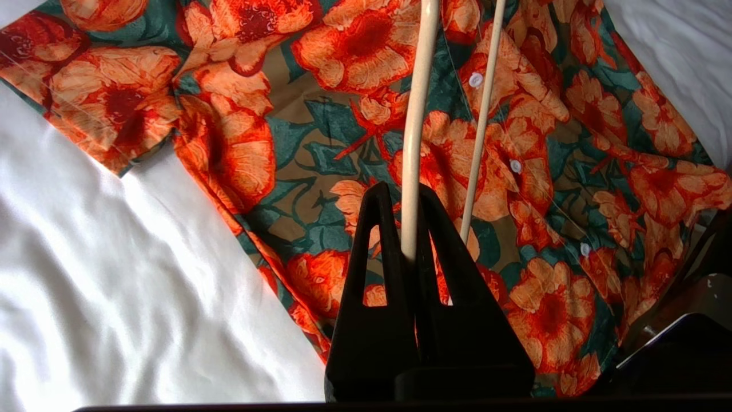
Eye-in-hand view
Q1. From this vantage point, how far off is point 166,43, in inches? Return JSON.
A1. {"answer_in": 12.9}

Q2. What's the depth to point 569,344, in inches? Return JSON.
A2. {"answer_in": 14.1}

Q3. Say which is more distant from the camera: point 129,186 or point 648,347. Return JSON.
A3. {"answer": "point 648,347"}

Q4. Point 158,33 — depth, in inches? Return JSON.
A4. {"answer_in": 12.9}

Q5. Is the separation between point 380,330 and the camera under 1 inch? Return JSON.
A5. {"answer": false}

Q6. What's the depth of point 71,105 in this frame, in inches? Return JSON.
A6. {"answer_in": 11.7}

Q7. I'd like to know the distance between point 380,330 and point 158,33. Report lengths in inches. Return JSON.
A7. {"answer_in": 14.3}

